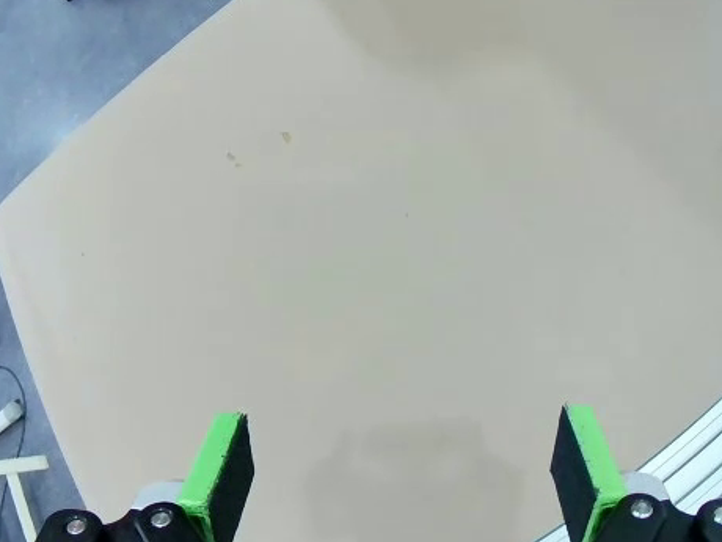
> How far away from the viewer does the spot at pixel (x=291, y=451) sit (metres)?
0.45 m, roughly.
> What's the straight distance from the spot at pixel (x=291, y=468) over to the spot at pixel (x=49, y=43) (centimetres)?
About 215 cm apart.
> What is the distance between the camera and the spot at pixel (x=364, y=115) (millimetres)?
It's roughly 489 mm from the lens.
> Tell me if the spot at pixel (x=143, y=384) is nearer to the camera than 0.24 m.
No.
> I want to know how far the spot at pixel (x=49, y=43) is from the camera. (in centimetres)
Maybe 190 cm.
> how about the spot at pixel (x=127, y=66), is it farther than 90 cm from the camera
Yes.
